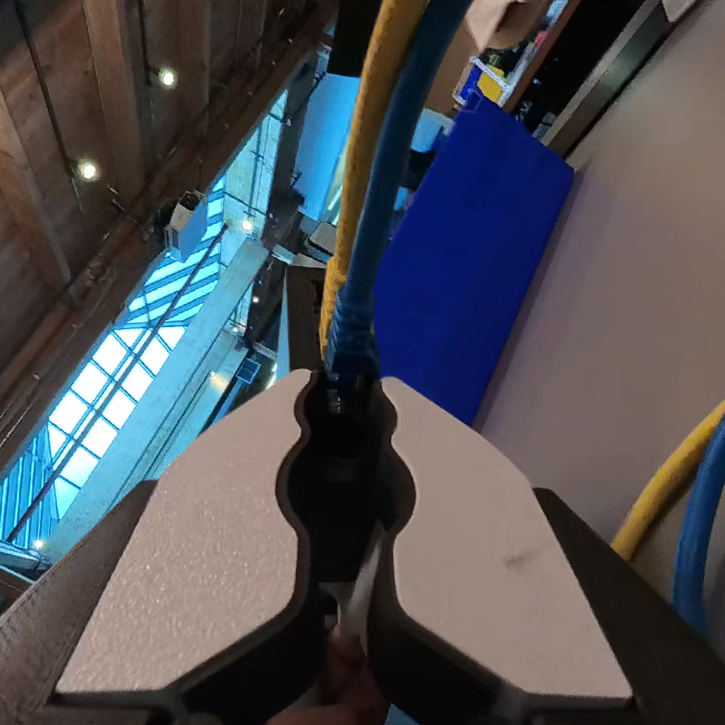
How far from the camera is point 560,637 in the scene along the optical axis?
0.068 m

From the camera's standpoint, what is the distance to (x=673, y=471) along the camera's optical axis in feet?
0.510

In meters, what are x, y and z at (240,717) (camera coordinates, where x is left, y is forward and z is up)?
(0.015, 0.065, -0.044)

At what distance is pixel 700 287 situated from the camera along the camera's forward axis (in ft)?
0.680

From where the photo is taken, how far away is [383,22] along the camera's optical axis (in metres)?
0.093

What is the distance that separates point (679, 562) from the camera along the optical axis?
0.130 m

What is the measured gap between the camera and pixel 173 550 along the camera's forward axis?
7.8 cm

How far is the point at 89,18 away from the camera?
4.269m

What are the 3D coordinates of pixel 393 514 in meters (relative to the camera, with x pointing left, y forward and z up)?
(-0.006, 0.103, -0.029)

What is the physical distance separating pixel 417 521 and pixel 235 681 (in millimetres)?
35

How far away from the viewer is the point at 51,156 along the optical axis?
4589 millimetres
